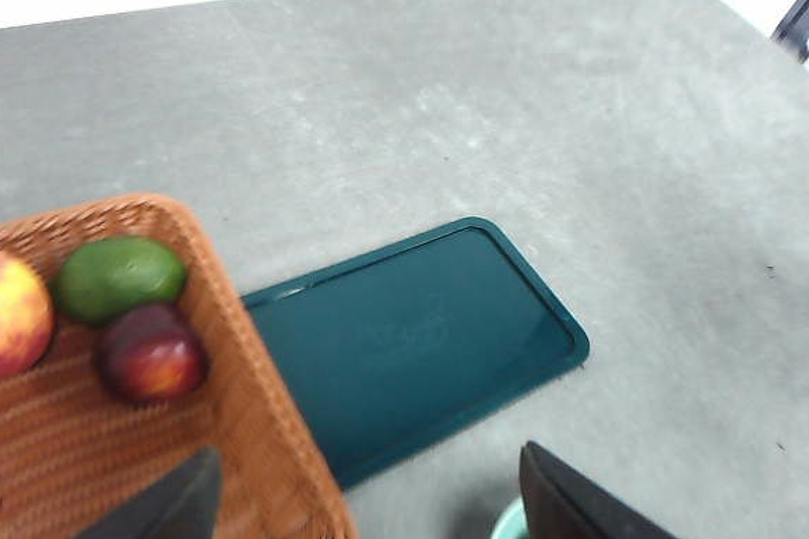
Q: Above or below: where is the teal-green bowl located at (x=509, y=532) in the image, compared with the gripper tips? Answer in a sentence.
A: The teal-green bowl located at (x=509, y=532) appears below the gripper tips in the image.
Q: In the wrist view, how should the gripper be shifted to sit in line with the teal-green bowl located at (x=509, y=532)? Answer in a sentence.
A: It needs 8.4 centimeters to the right and 19.7 centimeters down.
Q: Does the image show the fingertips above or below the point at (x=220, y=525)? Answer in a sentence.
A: The fingertips appear above the point at (x=220, y=525) in the image.
